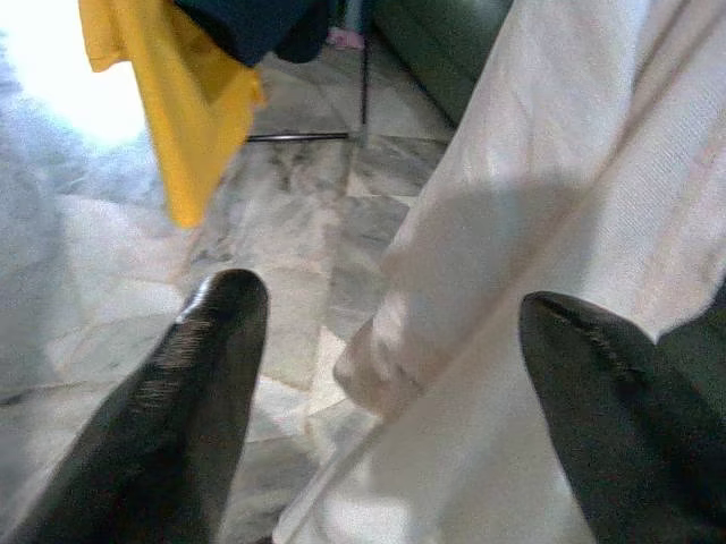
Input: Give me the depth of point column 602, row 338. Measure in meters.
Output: 0.07 m
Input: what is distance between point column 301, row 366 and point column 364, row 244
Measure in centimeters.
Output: 34 cm
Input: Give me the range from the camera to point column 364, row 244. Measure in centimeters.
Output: 104 cm
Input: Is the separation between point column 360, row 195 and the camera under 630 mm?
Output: nope
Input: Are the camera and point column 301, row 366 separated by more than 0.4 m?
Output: yep
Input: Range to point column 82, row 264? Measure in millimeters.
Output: 880 mm
